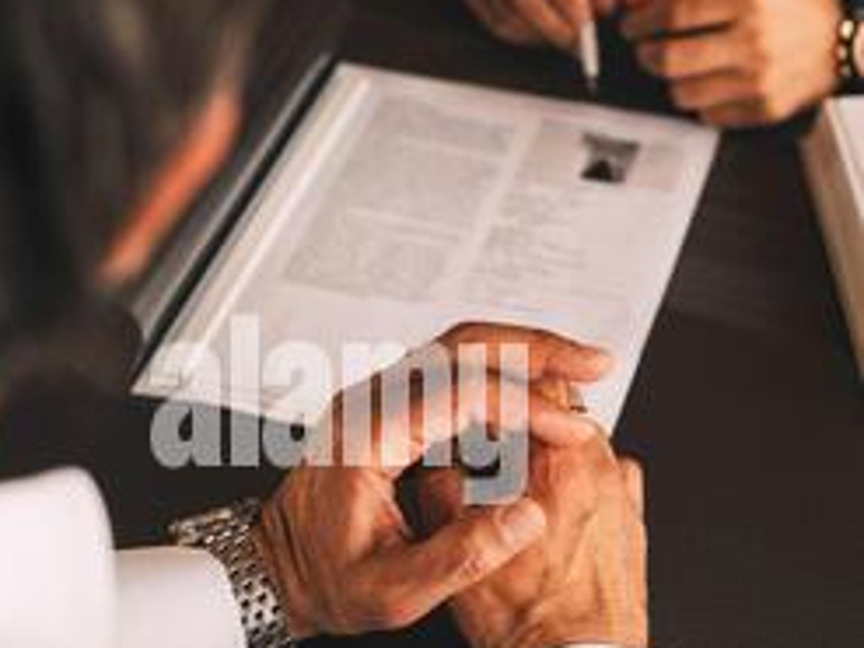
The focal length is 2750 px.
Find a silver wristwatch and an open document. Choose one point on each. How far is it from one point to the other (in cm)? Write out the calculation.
Silver wristwatch: pixel (243, 579), depth ≈ 118.6 cm
Open document: pixel (435, 243), depth ≈ 135.5 cm
Difference across the image ≈ 18.1 cm
Depth difference = 135.5 − 118.6 = 16.9 cm
Distance = √(difference across the image² + depth difference²) = √(18.1² + 16.9²) = 24.8 cm
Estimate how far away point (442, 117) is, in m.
1.44
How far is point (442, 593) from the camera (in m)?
1.17
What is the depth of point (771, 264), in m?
1.36
